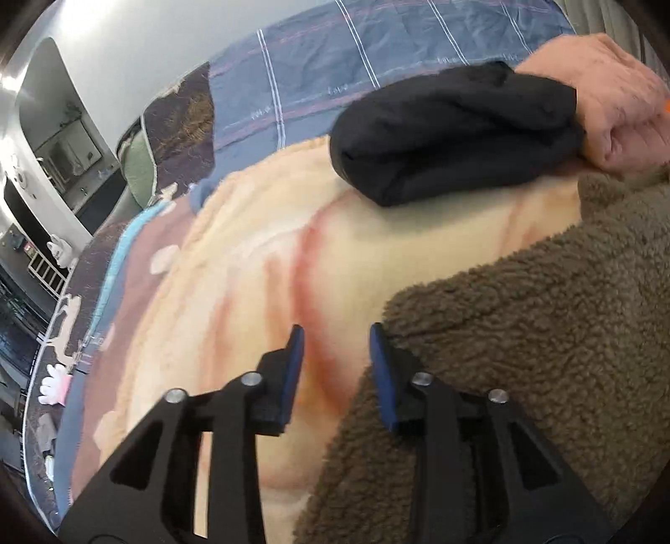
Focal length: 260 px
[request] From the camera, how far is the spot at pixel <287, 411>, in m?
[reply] 0.072
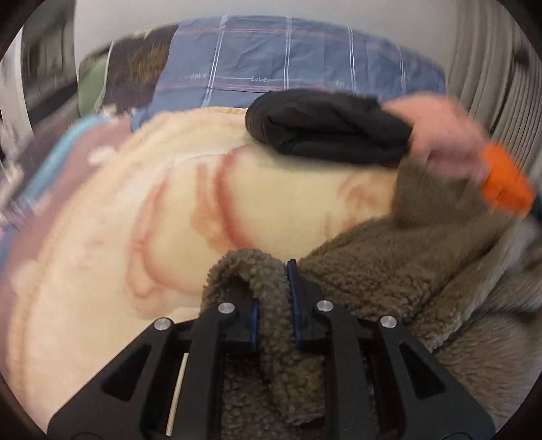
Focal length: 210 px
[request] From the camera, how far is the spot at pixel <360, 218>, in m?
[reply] 0.190
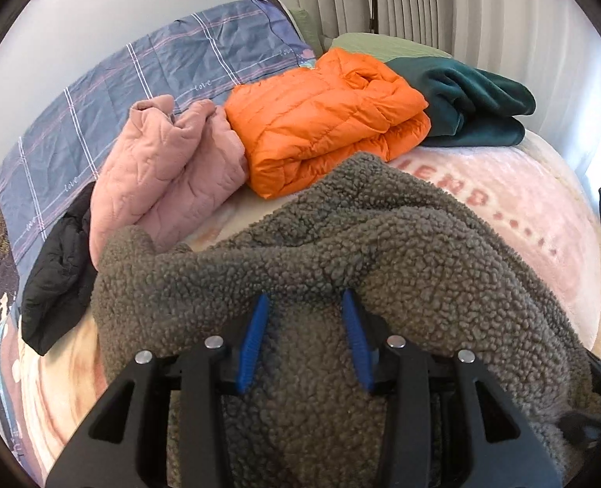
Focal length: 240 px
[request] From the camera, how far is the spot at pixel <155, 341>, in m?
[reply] 0.099
